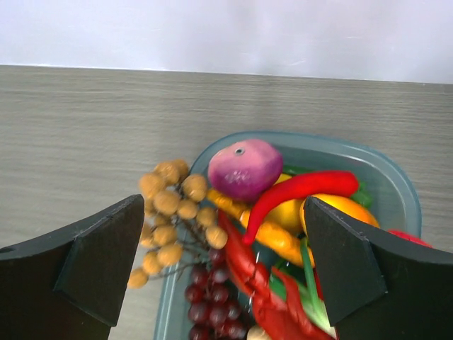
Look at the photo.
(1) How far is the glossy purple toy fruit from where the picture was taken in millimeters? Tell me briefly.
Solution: About 255 mm from the camera.
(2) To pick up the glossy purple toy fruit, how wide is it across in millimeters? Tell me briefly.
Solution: The glossy purple toy fruit: about 66 mm.
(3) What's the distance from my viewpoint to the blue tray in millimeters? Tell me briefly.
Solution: Close to 293 mm.
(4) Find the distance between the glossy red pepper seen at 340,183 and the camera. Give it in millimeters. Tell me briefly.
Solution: Somewhere near 296 mm.
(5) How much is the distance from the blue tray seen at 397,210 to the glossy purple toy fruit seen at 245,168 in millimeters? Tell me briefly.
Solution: My estimate is 175 mm.
